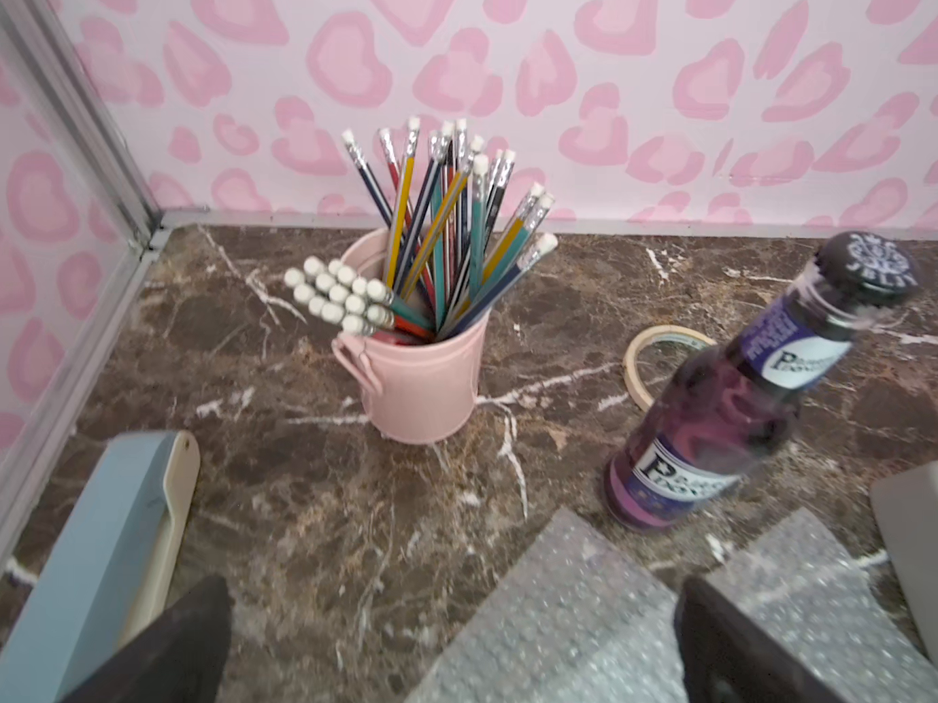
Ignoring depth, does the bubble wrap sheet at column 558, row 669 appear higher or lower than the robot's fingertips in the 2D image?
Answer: lower
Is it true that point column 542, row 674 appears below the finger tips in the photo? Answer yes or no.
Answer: yes
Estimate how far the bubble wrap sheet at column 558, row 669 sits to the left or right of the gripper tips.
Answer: 6.1 centimeters to the right
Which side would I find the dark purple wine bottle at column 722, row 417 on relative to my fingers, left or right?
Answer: right
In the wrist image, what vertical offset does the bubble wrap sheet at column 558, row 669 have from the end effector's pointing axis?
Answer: 18.4 centimeters down
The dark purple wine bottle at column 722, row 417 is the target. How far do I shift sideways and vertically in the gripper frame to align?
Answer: 11.5 centimeters to the right / 2.7 centimeters down
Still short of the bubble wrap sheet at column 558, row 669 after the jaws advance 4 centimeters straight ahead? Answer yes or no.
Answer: yes
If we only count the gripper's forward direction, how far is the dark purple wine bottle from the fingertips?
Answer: 9.7 centimeters
